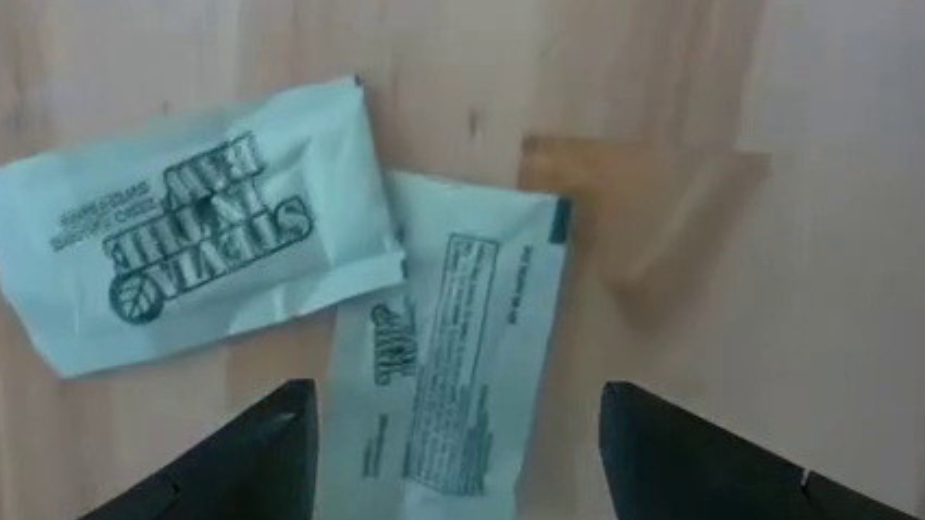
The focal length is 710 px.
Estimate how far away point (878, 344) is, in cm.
11.6
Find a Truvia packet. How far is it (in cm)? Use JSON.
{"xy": [181, 231], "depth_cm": 10.8}
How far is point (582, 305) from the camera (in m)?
0.114
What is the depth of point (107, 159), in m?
0.106
